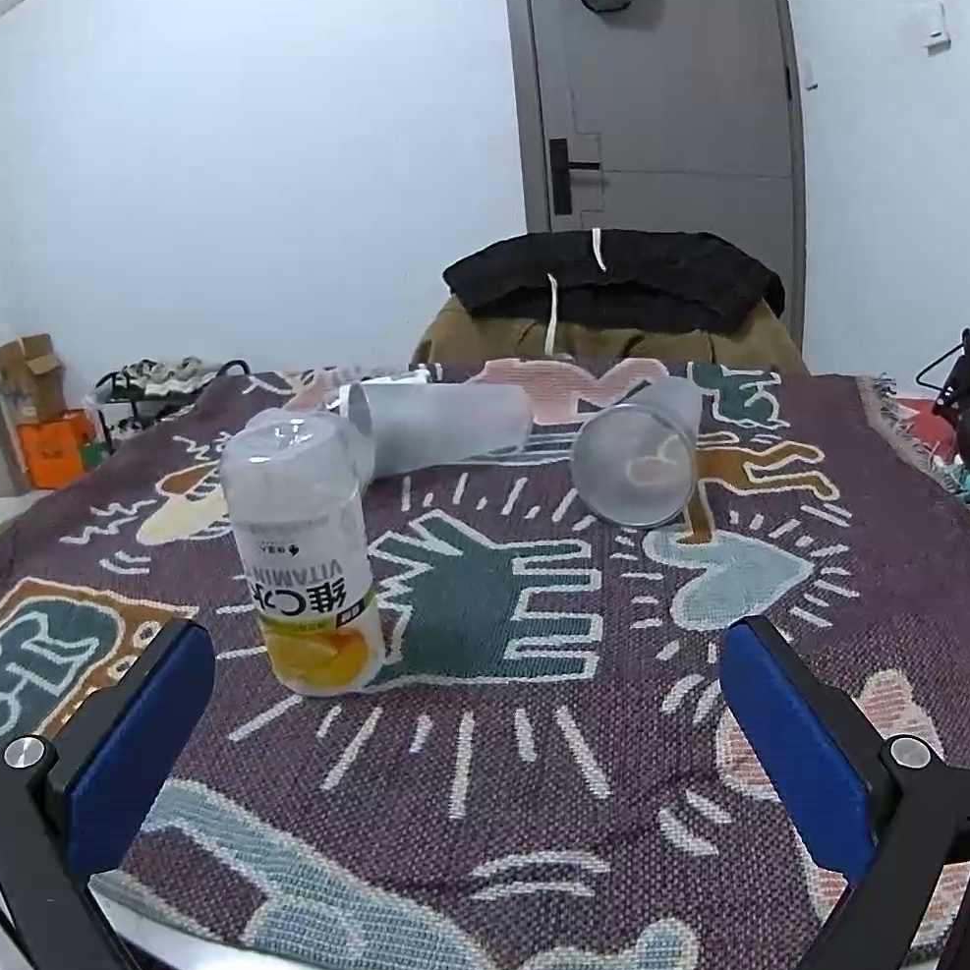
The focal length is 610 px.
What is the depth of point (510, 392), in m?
0.54
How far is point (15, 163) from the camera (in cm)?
190.4
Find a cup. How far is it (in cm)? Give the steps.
Pixel: (637, 461)
Endpoints: (572, 446), (695, 455)
Span in the image = sqrt((695 - 572)^2 + (455 - 446)^2) = 123 px
Physical span: about 8.4 cm
Distance from the camera = focal length * physical span / span in the image = 610 * 8.4 / 123 = 41.7 cm
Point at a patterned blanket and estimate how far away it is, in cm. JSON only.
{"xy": [897, 558], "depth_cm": 32.2}
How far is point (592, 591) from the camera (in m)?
0.35
